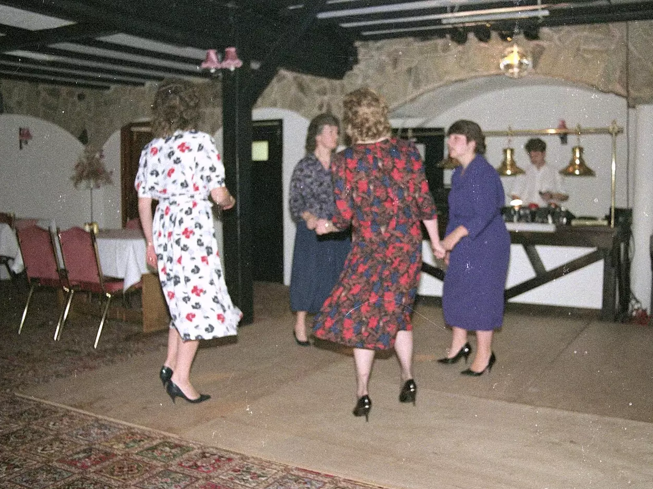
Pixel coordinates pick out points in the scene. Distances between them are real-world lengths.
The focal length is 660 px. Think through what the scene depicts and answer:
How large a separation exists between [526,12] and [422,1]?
1043 millimetres

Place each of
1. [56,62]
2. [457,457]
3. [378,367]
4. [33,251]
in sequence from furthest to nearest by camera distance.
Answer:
[56,62] → [33,251] → [378,367] → [457,457]

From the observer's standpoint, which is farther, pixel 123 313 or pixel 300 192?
pixel 123 313

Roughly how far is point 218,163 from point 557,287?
4430mm

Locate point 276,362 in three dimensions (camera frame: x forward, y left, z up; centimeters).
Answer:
(451, 34, -81)

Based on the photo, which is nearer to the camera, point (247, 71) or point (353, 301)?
point (353, 301)

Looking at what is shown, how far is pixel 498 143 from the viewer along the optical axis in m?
8.38

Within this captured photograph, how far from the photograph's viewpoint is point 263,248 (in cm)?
872

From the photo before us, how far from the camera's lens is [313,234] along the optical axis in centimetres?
474

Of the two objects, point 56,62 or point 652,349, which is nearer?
point 652,349

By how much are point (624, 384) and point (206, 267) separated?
259 centimetres

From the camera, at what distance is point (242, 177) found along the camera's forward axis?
5.87 metres

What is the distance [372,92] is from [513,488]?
1.87 meters

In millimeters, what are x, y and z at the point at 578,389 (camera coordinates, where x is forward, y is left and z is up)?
(3845, -1497, -861)

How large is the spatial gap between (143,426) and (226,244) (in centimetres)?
275

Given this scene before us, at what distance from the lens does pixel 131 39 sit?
727 cm

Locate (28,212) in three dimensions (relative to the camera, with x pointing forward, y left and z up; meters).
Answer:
(10.35, 4.57, 0.49)

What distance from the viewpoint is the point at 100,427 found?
3.34m

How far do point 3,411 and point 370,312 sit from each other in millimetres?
2087

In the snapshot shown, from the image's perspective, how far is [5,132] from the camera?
9.80 metres

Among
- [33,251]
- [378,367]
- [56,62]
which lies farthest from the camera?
[56,62]

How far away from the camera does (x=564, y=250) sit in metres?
6.53

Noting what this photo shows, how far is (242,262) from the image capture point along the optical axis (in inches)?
231
